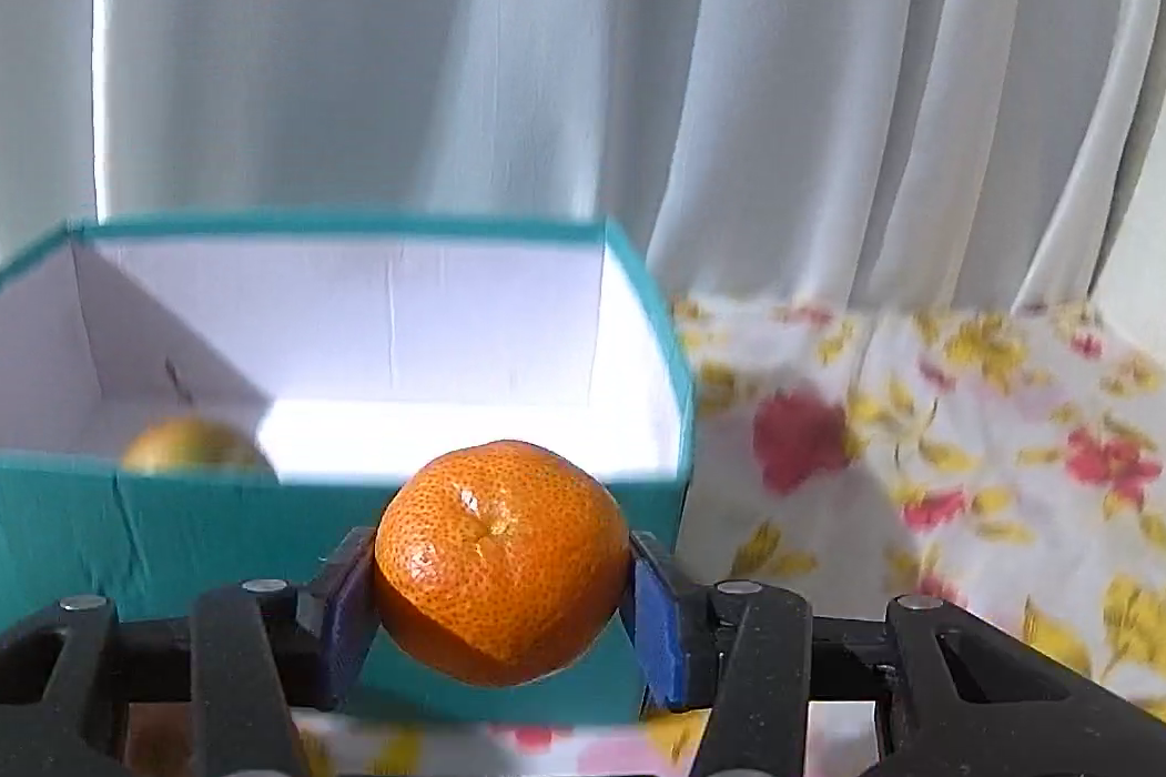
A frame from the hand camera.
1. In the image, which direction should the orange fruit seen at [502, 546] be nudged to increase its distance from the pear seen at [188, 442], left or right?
right
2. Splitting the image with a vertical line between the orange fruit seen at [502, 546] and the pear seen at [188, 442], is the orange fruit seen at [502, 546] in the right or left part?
right
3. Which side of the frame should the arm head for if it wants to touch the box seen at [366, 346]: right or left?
left
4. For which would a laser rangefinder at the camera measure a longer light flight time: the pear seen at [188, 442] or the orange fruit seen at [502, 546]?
the pear
